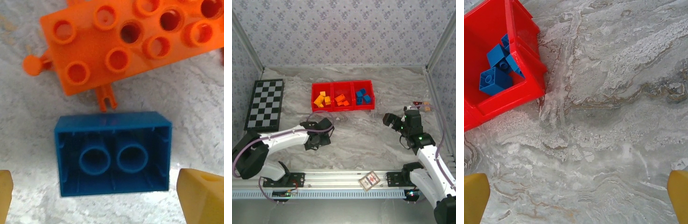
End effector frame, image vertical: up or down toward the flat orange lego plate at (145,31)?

To point right at the flat orange lego plate at (145,31), the image-frame shift for the gripper is up.

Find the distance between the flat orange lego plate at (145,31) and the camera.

Looking through the camera, the flat orange lego plate at (145,31) is about 7.5 cm away.

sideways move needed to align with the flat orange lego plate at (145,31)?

Measured sideways from the fingers, the position of the flat orange lego plate at (145,31) is 1.9 cm to the right.

